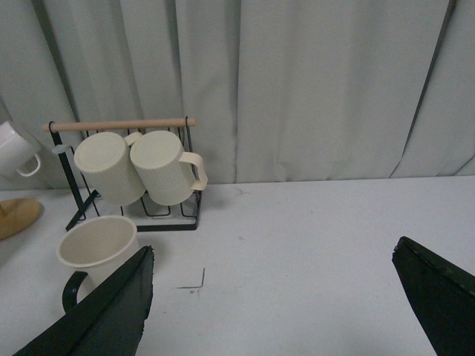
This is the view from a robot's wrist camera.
[request] How much reach is still needed along the approach axis to get level with the cup at column 96, row 244?
[reply] roughly 0.236 meters
[request] From the jaws, how far left or right is the cup at column 96, row 244?
[reply] left: 0.208 meters
